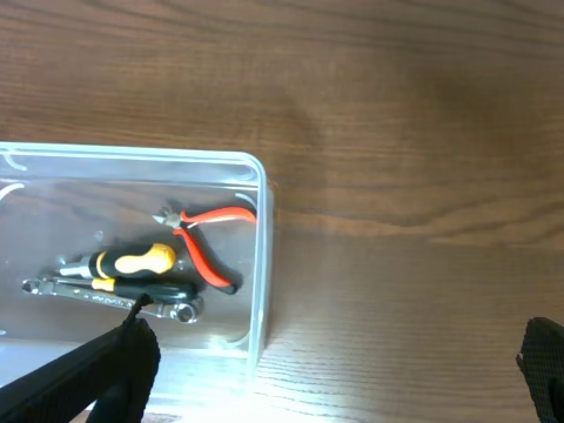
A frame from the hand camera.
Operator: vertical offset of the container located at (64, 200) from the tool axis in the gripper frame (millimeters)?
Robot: down 77
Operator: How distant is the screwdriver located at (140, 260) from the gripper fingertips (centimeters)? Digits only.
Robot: 30.6
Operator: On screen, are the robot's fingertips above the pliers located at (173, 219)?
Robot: no
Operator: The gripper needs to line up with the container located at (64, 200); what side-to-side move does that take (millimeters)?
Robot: left 273
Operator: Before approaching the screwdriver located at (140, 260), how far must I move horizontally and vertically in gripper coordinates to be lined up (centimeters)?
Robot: left 17.9 and down 11.3
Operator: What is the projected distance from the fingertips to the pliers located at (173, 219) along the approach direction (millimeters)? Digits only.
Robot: 259
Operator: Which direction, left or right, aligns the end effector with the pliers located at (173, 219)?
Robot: left
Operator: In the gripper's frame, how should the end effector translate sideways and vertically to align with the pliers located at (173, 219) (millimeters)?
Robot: left 160 and down 90
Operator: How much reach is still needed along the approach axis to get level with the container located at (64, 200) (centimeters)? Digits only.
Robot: 27.3
